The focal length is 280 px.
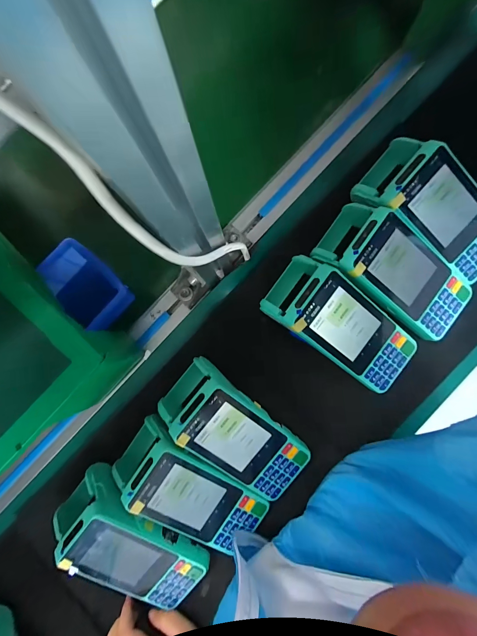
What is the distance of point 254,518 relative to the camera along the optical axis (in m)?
0.310

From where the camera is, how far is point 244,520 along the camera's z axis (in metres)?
0.308

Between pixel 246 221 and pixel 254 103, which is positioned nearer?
pixel 246 221

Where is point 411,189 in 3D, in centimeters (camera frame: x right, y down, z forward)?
(17.6, -13.1, 28.5)

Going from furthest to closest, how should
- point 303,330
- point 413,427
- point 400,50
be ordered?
point 400,50 > point 413,427 > point 303,330

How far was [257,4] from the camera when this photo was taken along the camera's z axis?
356 mm

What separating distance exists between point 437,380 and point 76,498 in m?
0.438

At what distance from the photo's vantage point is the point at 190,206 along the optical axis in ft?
0.531

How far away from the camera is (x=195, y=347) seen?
1.160 ft

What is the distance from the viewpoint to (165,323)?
363mm

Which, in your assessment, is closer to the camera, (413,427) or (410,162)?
(410,162)

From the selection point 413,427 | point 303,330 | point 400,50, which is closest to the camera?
point 303,330

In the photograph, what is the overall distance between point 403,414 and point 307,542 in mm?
177

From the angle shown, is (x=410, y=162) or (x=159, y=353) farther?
(x=159, y=353)

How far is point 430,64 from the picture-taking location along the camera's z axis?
1.118 feet

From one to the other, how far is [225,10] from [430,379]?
52.7 cm

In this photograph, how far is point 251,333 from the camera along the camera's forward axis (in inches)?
13.49

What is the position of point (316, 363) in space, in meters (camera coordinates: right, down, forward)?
(0.095, 0.055, 0.339)

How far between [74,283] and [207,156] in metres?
0.276

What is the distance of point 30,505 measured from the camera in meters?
0.356

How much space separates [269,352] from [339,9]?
17.32 inches

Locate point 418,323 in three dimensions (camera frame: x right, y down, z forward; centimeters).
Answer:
(19.6, 0.5, 30.4)

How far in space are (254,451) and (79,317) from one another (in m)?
0.305
